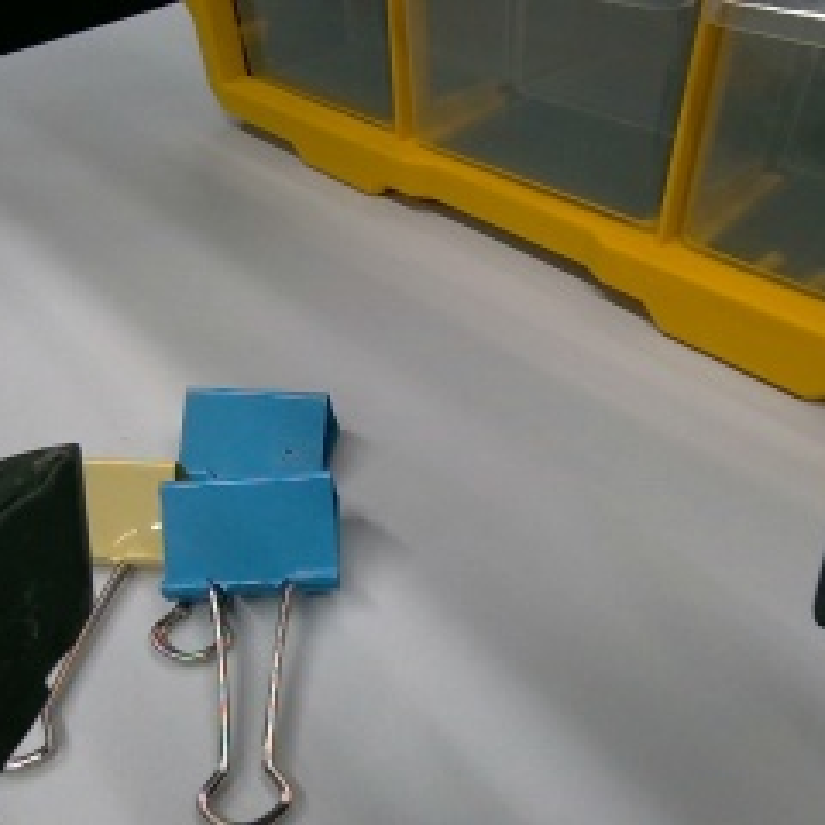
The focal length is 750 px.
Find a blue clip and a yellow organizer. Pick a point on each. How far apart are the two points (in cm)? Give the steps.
Blue clip: at (259, 434), depth ~ 20.4 cm
Yellow organizer: at (434, 97), depth ~ 27.9 cm
Gap in the image plane ~ 13.5 cm
Depth gap = 27.9 - 20.4 = 7.5 cm
Distance = sqrt(gap in the image plane**2 + depth gap**2) = sqrt(13.5**2 + 7.5**2) = 15.4 cm
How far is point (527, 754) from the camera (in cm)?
15.1
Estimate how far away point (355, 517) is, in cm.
19.9
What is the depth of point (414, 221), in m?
0.304
